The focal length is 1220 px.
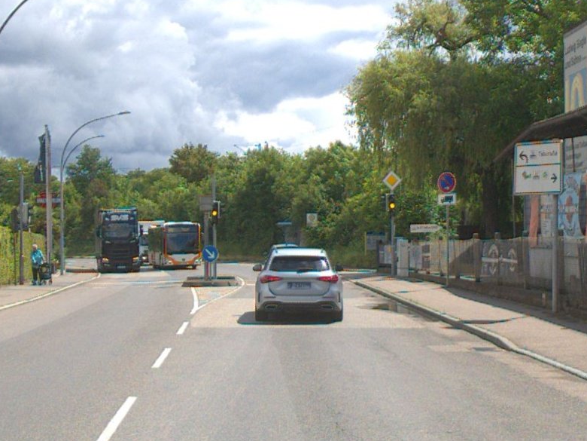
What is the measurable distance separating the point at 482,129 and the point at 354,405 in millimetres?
43050

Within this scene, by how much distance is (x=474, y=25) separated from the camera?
54.6m

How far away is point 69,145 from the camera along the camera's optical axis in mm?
67948

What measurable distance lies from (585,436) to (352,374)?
505 centimetres

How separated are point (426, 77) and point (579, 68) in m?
13.7

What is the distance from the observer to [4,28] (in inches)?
1565

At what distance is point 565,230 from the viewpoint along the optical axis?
92.2 feet

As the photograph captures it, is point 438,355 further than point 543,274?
No

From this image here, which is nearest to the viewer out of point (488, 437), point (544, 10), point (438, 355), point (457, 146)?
point (488, 437)

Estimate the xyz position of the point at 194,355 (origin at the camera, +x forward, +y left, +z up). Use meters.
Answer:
(17.38, 1.42, -1.84)

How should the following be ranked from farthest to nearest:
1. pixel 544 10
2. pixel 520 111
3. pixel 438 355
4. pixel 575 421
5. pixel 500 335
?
pixel 520 111 > pixel 544 10 > pixel 500 335 > pixel 438 355 > pixel 575 421

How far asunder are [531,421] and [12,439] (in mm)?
4620

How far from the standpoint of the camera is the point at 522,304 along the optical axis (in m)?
27.1

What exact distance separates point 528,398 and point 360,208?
66208 mm

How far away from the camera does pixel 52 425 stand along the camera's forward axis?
34.3ft

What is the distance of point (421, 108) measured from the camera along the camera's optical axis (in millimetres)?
52025

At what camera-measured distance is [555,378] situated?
1487cm

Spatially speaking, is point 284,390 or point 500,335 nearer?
point 284,390

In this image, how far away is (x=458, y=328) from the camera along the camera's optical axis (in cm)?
2341

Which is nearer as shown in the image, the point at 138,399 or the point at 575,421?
the point at 575,421

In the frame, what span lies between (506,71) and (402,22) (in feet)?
30.3

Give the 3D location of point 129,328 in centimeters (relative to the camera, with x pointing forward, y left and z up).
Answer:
(2366, 321, -200)

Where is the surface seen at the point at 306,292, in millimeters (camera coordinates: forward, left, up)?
(23692, -259, -1337)
